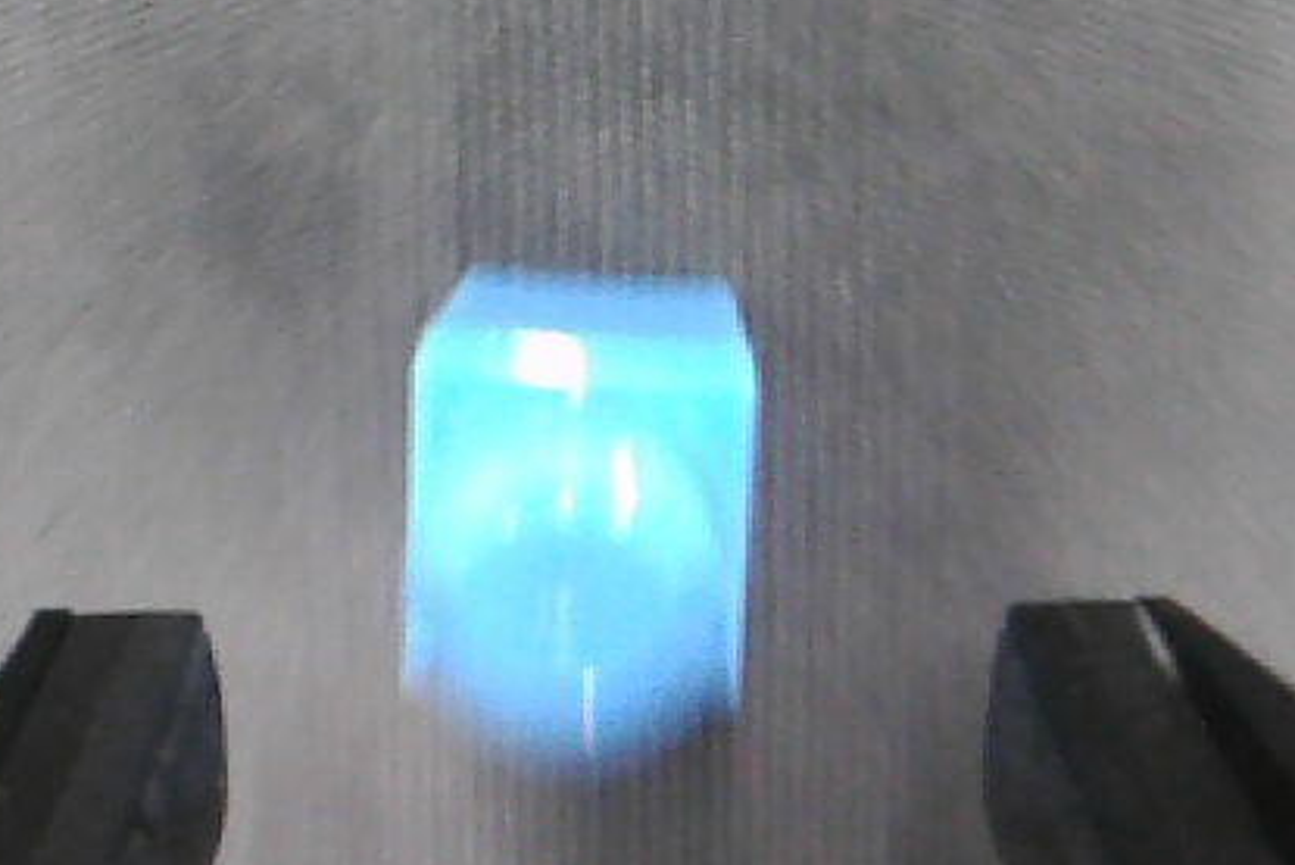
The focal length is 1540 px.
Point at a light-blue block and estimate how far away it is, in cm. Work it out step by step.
Pixel: (585, 404)
Endpoints: (410, 511), (746, 526)
Apparent span = sqrt((746 - 410)^2 + (526 - 511)^2) = 336 px
Actual span: about 3.1 cm
Depth = focal length * actual span / apparent span = 1540 * 3.1 / 336 = 14.2 cm
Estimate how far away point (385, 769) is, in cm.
17.7
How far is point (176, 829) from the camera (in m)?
0.098
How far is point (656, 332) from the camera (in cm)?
14.6
